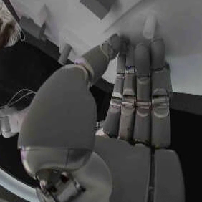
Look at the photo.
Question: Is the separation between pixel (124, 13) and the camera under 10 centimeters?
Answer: Yes.

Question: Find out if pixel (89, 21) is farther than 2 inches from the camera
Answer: Yes.

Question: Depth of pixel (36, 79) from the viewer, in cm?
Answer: 82.6

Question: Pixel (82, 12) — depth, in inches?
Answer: 3.5

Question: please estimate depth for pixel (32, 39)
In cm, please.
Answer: 36.8

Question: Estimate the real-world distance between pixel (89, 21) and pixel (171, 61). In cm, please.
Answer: 11.1

